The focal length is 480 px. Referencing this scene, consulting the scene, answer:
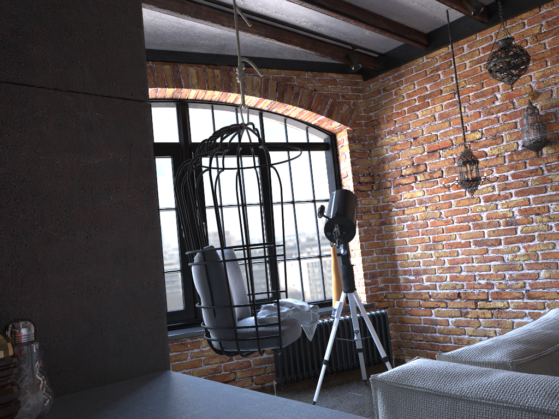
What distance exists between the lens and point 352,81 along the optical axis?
4.54 meters

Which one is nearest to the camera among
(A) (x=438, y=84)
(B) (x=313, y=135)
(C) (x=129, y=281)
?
(C) (x=129, y=281)

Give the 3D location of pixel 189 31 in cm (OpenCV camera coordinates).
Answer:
(-66, -134, 357)

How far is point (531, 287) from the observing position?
3.47 m

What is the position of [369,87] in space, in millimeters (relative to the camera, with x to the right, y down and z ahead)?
(841, -1172, 4534)

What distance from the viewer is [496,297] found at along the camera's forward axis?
3660 millimetres

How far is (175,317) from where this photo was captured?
391 cm

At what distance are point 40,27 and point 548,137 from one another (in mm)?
3422

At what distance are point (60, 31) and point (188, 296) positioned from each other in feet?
10.9

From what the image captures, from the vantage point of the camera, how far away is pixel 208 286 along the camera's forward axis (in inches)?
89.5

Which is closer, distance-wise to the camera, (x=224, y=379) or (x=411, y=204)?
(x=224, y=379)

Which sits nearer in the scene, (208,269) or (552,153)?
(208,269)

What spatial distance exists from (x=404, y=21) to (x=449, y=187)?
4.41 ft

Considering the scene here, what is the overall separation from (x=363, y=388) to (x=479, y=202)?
65.5 inches

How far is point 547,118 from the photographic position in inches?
132

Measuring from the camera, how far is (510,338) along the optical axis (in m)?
1.67

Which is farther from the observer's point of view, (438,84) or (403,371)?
(438,84)

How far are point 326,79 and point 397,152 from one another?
94 centimetres

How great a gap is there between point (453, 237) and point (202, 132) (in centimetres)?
3986

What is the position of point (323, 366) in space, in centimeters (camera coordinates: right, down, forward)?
(30, 104, 325)

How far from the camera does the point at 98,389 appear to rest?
0.78 m

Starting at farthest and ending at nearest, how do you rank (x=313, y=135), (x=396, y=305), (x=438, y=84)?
(x=313, y=135) > (x=396, y=305) > (x=438, y=84)

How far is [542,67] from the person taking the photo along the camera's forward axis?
3382mm
